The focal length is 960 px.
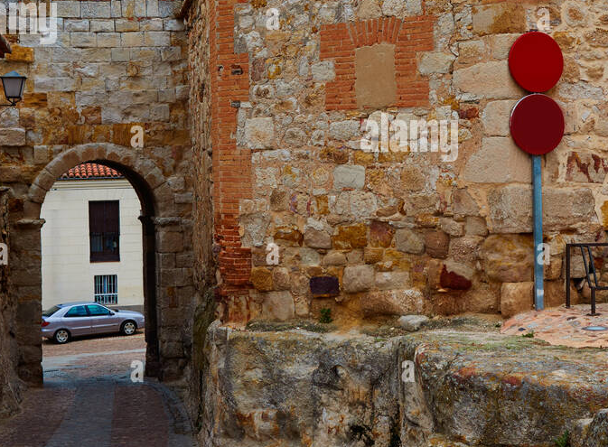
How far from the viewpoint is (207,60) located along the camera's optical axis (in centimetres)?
1208

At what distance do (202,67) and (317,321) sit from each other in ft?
17.6

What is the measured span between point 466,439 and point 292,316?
2785 millimetres

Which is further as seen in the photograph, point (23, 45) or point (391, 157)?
point (23, 45)

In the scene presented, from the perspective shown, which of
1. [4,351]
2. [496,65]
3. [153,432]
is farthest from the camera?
[4,351]

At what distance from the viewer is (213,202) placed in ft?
31.7

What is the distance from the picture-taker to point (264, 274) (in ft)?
29.8

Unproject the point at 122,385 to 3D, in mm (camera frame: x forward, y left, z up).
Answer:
(17273, 3108, -2784)

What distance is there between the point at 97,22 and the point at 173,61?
138 centimetres

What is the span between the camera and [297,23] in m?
8.98

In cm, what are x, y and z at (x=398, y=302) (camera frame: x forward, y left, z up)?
(862, -85, -70)

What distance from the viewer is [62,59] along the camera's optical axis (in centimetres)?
1622

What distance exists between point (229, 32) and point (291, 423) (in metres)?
3.68

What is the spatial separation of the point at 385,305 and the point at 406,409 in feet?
4.45

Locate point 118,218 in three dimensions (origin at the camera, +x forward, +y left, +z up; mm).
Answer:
(31585, 5852, 165)

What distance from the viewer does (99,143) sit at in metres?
16.4

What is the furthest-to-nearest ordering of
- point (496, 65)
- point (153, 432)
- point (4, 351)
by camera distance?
point (4, 351), point (153, 432), point (496, 65)

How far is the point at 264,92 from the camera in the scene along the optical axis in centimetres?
909

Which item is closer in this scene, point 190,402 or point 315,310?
point 315,310

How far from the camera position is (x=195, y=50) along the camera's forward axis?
1438 cm

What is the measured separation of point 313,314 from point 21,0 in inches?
379

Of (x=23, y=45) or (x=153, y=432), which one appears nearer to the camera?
(x=153, y=432)

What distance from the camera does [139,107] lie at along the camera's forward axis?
53.9ft
